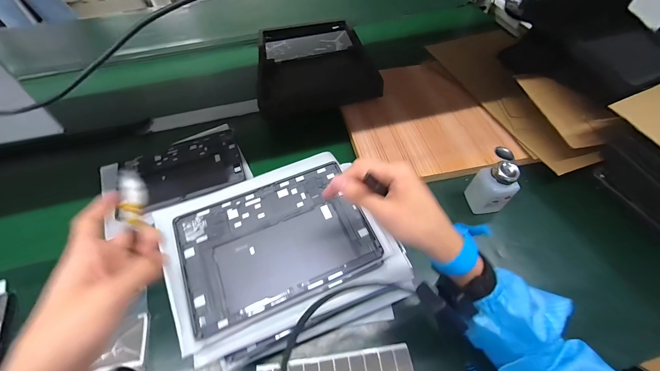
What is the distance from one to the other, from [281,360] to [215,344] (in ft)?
0.388

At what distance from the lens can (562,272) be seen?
485mm

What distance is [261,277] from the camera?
0.373 metres

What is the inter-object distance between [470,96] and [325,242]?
0.528 meters

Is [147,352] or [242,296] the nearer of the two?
[242,296]

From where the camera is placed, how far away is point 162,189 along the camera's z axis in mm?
587

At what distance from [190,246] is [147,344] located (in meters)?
0.180

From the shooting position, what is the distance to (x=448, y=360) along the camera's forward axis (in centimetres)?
40.4

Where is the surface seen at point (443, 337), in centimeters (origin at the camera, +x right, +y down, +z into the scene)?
(16.5, 22.1, 41.1)

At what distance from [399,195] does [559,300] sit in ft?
0.763

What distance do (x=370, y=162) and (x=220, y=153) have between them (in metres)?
0.463

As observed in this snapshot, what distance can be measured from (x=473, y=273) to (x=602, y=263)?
400 mm

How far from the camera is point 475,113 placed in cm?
65.3

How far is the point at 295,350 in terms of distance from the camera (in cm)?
41.6

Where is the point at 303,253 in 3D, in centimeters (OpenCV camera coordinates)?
(-3.6, 9.3, 39.1)

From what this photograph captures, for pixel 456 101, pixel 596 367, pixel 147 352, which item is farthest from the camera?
pixel 456 101

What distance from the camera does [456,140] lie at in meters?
0.587

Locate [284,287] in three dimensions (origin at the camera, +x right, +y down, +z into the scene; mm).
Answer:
(-59, 132, 368)

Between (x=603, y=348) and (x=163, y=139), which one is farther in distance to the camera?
(x=163, y=139)

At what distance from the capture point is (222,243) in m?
0.393

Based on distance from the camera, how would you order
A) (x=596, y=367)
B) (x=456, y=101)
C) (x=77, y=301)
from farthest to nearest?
(x=456, y=101) > (x=596, y=367) > (x=77, y=301)

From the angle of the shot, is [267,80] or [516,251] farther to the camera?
[267,80]

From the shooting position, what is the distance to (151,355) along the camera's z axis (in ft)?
1.371
